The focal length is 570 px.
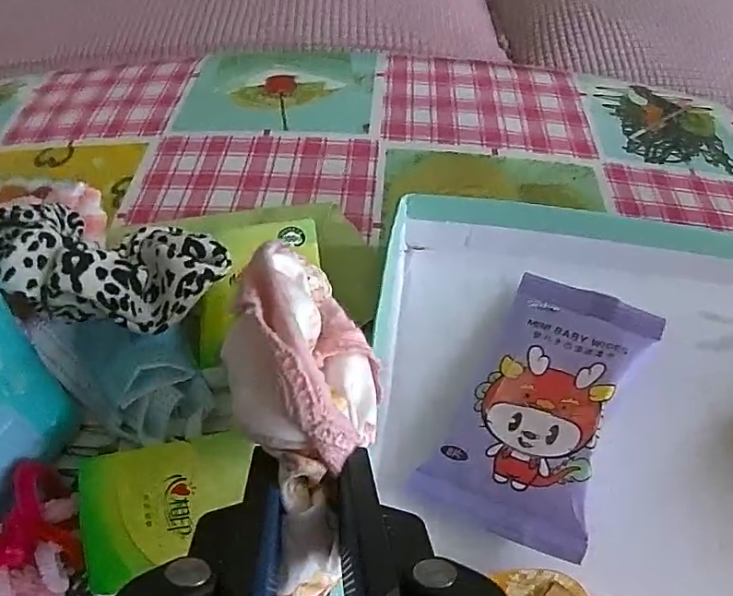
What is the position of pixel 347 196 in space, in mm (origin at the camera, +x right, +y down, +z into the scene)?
(-9, -49, 269)

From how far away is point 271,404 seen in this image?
103 millimetres

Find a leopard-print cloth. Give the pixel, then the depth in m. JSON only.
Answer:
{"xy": [90, 264], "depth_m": 0.164}

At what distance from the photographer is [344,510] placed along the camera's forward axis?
9.5 centimetres

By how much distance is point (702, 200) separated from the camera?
0.271 metres

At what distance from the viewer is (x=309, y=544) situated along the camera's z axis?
0.104m

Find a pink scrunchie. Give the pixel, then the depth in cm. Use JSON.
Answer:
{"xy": [26, 522], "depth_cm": 15.2}

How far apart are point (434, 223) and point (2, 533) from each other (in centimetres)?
20.1

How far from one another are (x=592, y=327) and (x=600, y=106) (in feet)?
0.599

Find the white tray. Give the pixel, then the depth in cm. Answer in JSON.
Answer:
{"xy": [708, 236], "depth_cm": 21.4}

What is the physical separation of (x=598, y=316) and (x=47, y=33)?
0.497m

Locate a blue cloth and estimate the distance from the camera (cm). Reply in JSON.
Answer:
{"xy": [127, 384], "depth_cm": 18.2}

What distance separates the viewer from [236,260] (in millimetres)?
211

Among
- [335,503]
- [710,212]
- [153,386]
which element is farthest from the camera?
[710,212]

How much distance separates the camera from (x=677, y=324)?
0.713 feet

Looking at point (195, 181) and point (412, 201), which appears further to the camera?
point (195, 181)

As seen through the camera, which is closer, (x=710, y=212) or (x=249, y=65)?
(x=710, y=212)

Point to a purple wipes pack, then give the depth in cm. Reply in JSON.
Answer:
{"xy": [542, 411], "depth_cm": 17.8}

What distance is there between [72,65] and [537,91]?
1.140ft

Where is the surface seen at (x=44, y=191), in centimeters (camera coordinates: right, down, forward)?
(-17.7, -6.1, 27.5)

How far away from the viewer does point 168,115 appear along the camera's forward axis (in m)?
0.309

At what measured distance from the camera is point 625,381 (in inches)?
7.15

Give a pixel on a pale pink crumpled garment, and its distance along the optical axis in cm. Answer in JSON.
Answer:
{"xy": [302, 356], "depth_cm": 10.3}
